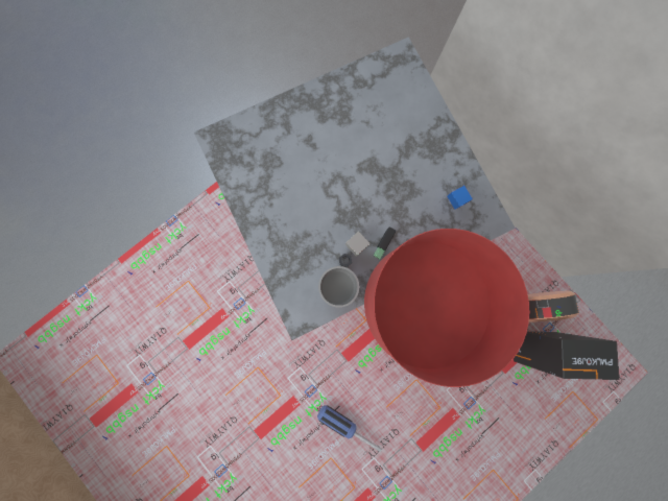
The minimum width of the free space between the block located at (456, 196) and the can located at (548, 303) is 0.160 m.
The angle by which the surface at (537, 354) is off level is 90 degrees.
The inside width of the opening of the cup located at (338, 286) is 0.054 m.
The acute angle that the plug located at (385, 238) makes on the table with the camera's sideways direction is 61 degrees.
